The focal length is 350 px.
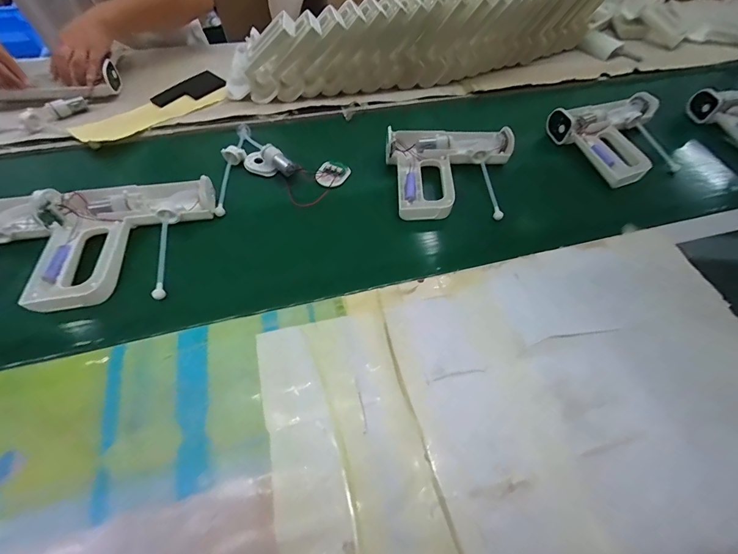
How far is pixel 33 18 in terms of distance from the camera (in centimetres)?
72.1

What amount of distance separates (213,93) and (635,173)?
79.1 centimetres

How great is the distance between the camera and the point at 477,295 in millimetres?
433

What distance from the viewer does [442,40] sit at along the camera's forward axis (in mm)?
711

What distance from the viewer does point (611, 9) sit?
0.915 metres

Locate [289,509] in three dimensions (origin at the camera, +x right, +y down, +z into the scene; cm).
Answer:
(-7.1, 20.6, 30.7)

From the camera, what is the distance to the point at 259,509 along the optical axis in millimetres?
305

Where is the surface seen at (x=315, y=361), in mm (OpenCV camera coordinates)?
(-58, 92, 377)

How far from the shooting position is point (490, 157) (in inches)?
23.14

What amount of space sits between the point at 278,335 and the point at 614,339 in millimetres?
392

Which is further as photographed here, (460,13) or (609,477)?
(460,13)

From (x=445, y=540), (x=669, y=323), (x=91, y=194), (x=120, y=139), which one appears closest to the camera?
(x=445, y=540)

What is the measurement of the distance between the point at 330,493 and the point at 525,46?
0.943 m

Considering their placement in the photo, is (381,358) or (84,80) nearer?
(381,358)

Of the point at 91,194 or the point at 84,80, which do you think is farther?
the point at 84,80

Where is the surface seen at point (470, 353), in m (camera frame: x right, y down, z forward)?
(0.116, 0.088, 0.397)

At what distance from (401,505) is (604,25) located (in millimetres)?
1278

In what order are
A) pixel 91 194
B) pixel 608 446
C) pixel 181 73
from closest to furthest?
pixel 608 446 < pixel 91 194 < pixel 181 73

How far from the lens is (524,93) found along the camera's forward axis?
730 millimetres

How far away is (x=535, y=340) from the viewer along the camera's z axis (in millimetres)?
403

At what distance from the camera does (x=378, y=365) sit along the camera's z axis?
0.374 m

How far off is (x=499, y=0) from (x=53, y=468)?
95.1cm

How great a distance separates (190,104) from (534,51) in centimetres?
77.2
